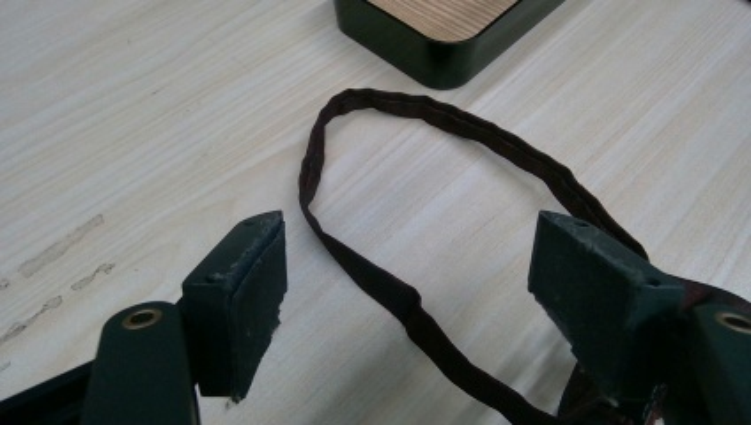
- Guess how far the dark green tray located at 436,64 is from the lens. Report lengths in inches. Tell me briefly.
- 7.5 inches or so.
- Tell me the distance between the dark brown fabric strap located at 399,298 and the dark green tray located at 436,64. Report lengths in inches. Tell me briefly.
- Looks like 4.6 inches.
